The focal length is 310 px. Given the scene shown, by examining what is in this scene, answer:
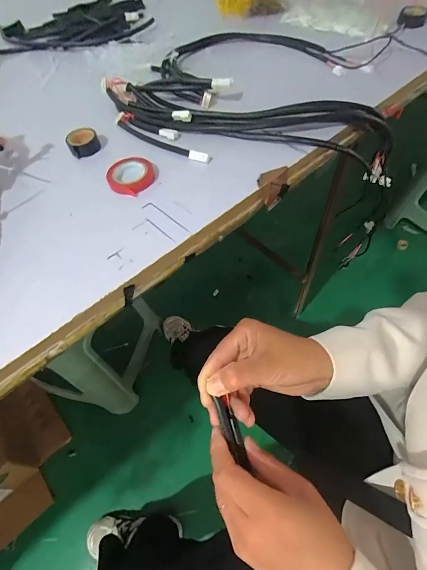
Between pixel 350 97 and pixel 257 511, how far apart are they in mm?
693

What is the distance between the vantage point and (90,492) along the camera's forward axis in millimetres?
900

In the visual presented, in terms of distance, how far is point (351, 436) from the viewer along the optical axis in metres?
0.362

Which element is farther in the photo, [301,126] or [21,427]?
[21,427]

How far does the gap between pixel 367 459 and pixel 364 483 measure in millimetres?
24

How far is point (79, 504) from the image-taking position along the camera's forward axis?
0.883 meters

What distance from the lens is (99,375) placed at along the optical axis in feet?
2.803

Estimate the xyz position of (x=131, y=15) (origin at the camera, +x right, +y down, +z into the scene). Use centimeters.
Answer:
(-17.2, -56.9, 65.3)

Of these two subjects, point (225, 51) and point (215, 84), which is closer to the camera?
point (215, 84)

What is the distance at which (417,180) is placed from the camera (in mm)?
1125

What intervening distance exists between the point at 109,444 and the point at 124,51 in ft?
3.327

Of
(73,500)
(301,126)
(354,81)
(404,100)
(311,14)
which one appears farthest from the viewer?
(73,500)

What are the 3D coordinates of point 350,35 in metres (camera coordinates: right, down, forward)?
(0.244, -0.444, 0.552)

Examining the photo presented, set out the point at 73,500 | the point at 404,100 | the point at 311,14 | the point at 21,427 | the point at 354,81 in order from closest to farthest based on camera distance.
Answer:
the point at 404,100 → the point at 354,81 → the point at 311,14 → the point at 73,500 → the point at 21,427

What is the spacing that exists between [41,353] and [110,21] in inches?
26.36

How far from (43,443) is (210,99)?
1.104 metres

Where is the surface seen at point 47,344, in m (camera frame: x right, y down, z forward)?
(-0.156, 0.056, 0.290)

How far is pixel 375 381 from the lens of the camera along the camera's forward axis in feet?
0.969

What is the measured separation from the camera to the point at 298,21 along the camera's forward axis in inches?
23.77

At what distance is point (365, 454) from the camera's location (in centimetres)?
34.3

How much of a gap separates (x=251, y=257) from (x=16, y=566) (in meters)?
1.142

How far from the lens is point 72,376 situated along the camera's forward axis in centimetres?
80.5

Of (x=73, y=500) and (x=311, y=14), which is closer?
(x=311, y=14)
